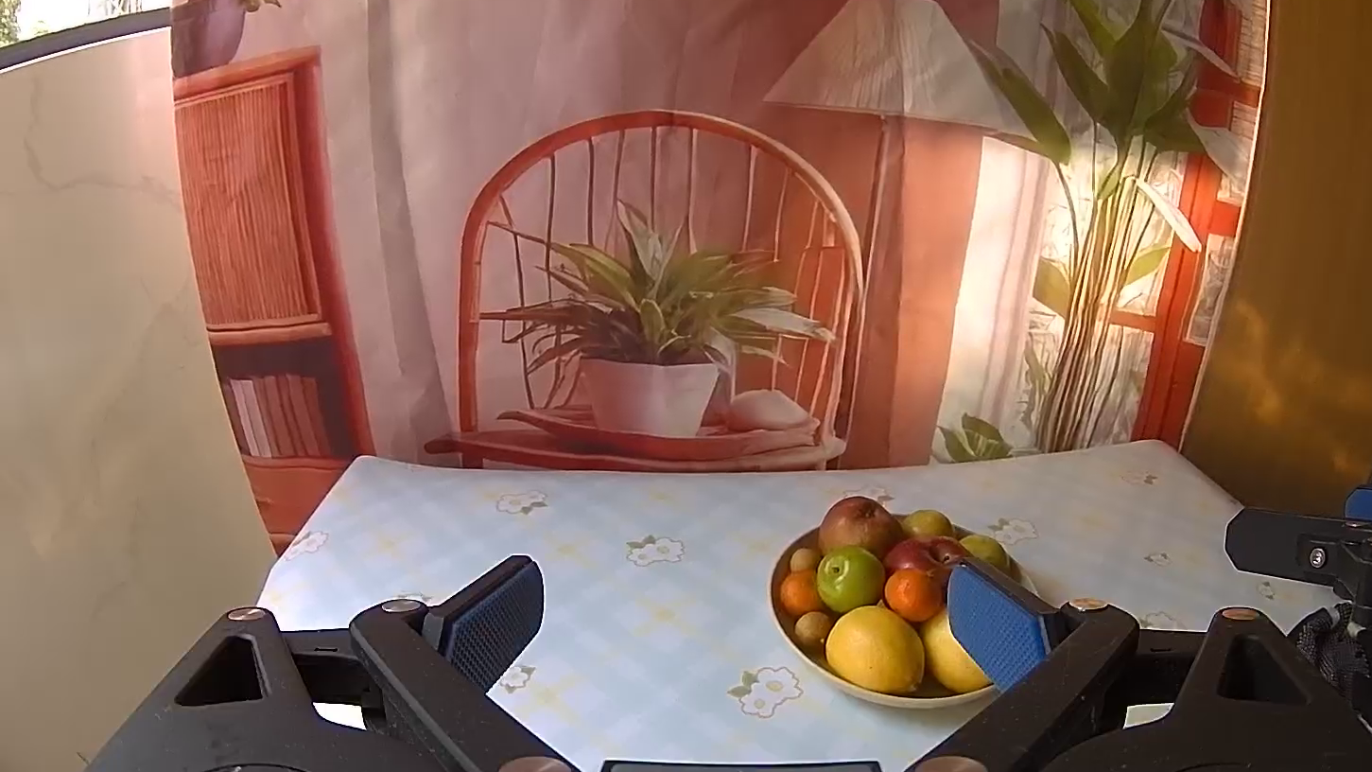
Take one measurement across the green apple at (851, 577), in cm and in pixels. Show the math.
True span: about 4.4 cm
Edge pixels: (817, 588), (883, 567)
Span in the image = sqrt((883 - 817)^2 + (588 - 567)^2) = 69 px
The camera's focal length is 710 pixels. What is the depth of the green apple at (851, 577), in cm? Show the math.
Depth = focal length * true span / span in the image = 710 * 4.4 / 69 = 45.3 cm
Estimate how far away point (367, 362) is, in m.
0.674
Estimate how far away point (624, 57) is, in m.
0.574
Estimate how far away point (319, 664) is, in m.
0.083
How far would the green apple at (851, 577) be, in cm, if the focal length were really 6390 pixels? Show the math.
Depth = focal length * true span / span in the image = 6390 * 4.4 / 69 = 407.5 cm
